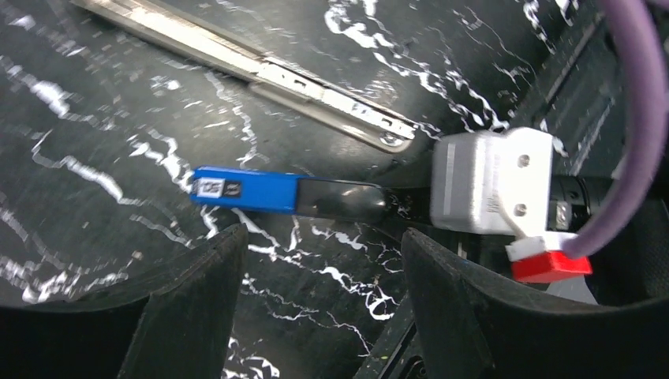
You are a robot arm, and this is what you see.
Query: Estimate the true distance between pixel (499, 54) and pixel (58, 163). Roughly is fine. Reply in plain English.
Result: The direct distance between pixel (499, 54) and pixel (58, 163) works out to 410 mm.
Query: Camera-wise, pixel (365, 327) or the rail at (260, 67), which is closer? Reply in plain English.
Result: Looking at pixel (365, 327) and the rail at (260, 67), what sits nearer the lens is the rail at (260, 67).
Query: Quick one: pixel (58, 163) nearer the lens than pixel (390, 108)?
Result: Yes
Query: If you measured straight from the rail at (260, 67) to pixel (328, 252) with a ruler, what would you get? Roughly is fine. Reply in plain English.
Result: In the real scene, the rail at (260, 67) and pixel (328, 252) are separated by 170 mm, point to point.
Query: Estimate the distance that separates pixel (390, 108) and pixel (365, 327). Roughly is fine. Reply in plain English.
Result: Straight-line distance, pixel (390, 108) to pixel (365, 327): 213 mm.
